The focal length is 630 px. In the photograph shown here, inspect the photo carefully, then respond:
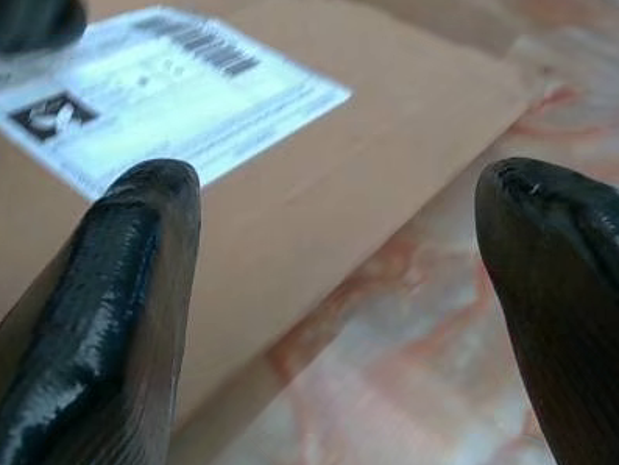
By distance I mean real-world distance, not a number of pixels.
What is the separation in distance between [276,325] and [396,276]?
52 millimetres

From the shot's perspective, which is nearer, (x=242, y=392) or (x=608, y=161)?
(x=242, y=392)

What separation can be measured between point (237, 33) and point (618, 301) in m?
0.19

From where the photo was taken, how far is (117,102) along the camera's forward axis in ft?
0.59

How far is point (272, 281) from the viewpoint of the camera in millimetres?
147

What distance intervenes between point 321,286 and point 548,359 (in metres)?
0.07

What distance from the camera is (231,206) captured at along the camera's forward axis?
6.32 inches

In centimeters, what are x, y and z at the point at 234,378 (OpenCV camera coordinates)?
(-1.6, 3.0, 13.0)

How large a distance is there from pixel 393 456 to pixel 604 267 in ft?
0.29

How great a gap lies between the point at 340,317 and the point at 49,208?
77 mm

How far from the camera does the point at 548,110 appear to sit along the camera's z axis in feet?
0.89

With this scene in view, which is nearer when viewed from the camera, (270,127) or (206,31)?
(270,127)

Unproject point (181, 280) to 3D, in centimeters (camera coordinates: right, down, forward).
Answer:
(-1.7, 0.6, 8.1)

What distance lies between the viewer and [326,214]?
0.542ft

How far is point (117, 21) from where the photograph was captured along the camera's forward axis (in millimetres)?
217

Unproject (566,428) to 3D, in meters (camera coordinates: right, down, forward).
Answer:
(0.030, 0.023, 0.079)

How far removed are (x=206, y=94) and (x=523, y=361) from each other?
5.35 inches

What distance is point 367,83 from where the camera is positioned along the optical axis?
222mm

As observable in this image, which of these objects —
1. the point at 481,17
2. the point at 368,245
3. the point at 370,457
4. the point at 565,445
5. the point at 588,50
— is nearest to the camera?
the point at 565,445

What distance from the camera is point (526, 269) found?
0.09 m

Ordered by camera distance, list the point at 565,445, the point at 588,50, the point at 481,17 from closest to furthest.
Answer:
the point at 565,445, the point at 481,17, the point at 588,50

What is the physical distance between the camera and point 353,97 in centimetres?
21.3

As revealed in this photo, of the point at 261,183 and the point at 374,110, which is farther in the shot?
the point at 374,110
